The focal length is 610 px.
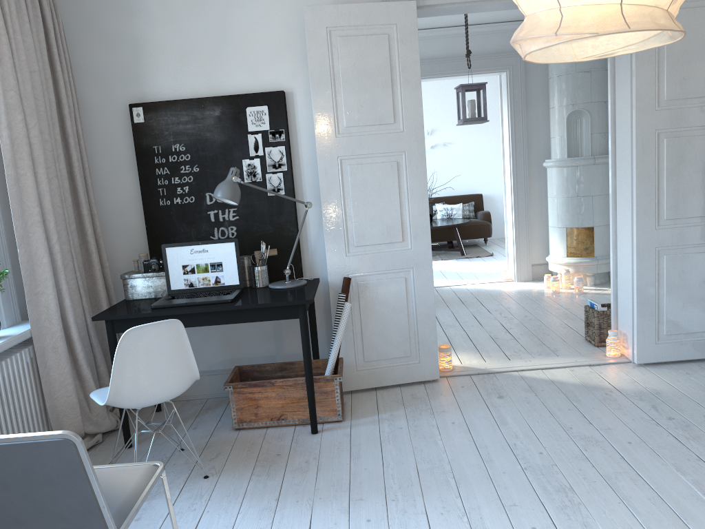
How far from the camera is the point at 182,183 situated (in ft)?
12.4

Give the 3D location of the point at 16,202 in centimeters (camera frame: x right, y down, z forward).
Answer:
(-163, -36, 297)

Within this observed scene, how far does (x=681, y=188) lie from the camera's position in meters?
3.75

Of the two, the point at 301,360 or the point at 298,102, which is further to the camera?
the point at 301,360

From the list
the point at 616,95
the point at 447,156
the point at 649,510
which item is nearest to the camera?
the point at 649,510

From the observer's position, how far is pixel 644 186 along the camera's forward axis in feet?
12.3

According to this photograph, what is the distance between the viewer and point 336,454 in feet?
10.1

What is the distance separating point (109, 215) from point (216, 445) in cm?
164

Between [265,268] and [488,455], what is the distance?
1637 millimetres

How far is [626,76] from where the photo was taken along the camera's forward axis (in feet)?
12.4

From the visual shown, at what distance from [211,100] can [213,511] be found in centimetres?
235

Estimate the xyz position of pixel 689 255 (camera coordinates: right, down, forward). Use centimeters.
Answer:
(211, -13, 382)

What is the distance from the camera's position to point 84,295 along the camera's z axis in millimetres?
3458

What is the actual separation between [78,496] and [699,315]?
3715 millimetres

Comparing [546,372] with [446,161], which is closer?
[546,372]

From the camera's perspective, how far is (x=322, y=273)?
3933 mm

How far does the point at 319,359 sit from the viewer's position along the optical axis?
3.72 m

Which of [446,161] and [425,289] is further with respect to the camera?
[446,161]

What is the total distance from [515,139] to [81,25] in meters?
4.56

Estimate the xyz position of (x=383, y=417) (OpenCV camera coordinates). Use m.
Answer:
(0.18, 0.81, 3.49)

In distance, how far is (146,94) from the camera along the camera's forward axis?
3748 millimetres

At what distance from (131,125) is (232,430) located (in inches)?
77.1

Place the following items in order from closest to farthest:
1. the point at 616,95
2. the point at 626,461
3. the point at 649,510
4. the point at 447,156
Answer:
1. the point at 649,510
2. the point at 626,461
3. the point at 616,95
4. the point at 447,156
